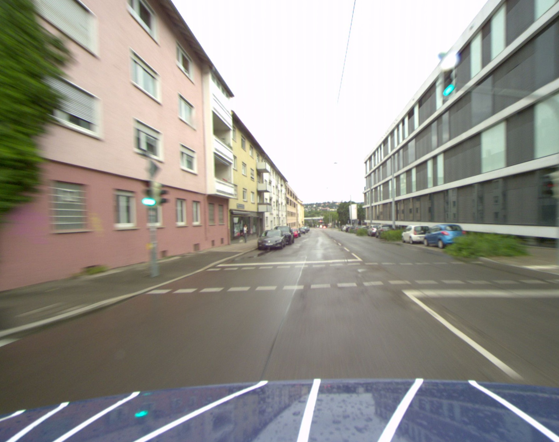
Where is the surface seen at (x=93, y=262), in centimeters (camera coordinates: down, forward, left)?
(139, 1094, 606)

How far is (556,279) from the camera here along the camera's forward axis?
7.76m

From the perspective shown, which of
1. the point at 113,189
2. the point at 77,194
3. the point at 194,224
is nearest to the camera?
the point at 77,194

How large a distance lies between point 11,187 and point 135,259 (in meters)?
5.84

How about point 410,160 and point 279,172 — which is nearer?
point 410,160

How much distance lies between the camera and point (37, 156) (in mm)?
7916

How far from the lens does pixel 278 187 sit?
59736mm

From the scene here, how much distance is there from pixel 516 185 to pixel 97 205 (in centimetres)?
2111

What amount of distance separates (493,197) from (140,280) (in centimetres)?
2116

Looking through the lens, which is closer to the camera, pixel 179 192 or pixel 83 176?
pixel 83 176

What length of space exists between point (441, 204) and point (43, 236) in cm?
2889

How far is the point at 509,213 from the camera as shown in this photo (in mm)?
17279

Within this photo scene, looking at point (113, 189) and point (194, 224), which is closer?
point (113, 189)

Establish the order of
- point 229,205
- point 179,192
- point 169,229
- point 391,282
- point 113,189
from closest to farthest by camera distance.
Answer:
1. point 391,282
2. point 113,189
3. point 169,229
4. point 179,192
5. point 229,205

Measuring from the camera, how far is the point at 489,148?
62.9ft

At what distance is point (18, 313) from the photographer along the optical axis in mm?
6746

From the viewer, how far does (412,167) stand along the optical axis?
35361 millimetres

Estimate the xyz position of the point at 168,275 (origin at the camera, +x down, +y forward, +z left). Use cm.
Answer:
(197, 1156, 389)

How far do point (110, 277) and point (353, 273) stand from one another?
26.5 ft

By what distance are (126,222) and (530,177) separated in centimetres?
2043

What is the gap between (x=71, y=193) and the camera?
33.8 ft

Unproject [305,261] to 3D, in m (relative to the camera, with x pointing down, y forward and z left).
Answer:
(1.91, 14.09, -1.31)

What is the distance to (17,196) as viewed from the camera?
8353 mm
